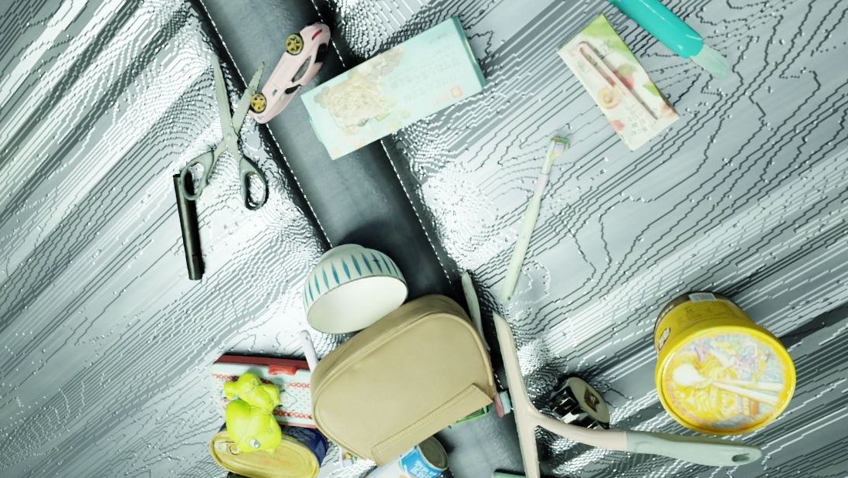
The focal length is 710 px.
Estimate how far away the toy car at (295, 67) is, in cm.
73.0
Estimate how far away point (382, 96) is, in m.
0.69
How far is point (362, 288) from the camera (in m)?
0.76
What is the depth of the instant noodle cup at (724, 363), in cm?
71.2
